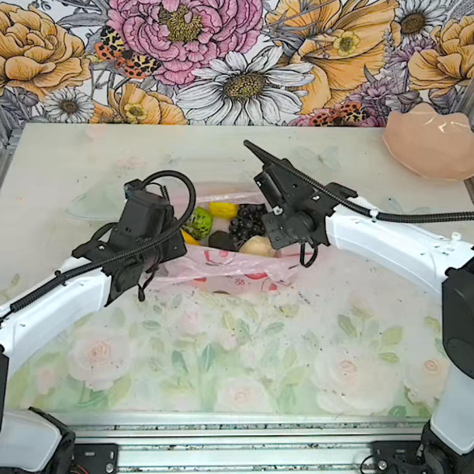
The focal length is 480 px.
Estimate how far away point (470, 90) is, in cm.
117.4
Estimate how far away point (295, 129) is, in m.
1.27
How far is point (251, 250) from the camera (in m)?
0.96
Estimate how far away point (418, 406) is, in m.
0.82
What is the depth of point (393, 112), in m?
1.23
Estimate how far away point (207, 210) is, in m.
1.02
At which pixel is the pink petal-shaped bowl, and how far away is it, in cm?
(439, 144), 121.0 cm
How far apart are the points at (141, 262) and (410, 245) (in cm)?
34.9
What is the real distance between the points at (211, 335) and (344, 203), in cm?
42.6
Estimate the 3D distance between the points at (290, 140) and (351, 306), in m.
0.46
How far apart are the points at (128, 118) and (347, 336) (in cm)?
74.7
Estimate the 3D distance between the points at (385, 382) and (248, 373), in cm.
24.3
